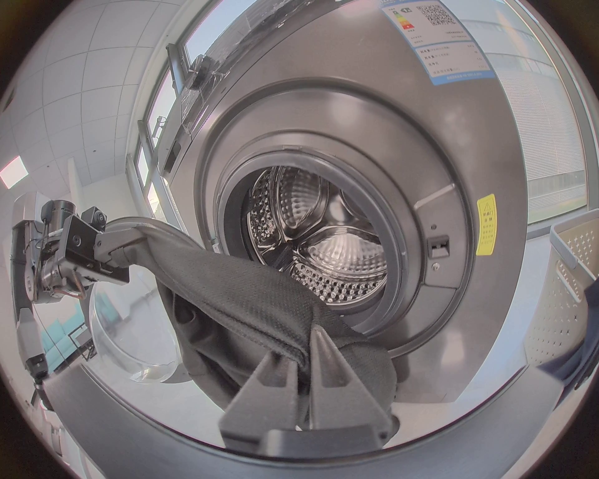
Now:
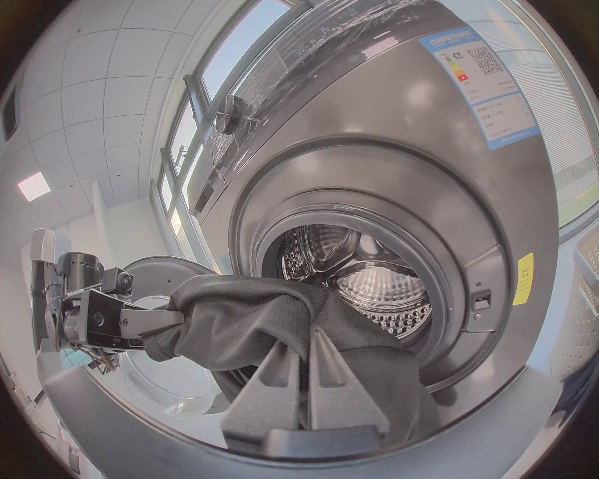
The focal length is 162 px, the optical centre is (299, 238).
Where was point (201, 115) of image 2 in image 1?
[181, 84]
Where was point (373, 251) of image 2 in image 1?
[342, 217]
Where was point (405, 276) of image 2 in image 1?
[374, 244]
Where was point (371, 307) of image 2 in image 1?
[340, 276]
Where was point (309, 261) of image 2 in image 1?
[280, 227]
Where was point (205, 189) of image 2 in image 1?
[173, 146]
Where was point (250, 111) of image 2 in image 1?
[215, 66]
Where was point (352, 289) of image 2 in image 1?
[323, 258]
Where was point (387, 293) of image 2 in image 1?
[357, 262]
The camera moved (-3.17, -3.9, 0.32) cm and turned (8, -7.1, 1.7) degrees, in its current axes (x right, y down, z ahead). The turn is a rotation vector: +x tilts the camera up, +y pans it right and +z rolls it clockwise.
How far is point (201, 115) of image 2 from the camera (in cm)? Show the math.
Match in image 1: (181, 84)
Lens distortion: too large to triangulate
Estimated depth ≈ 129.4 cm
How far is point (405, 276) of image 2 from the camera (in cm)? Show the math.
Match in image 1: (374, 244)
Lens distortion: too large to triangulate
Estimated depth ≈ 41.6 cm
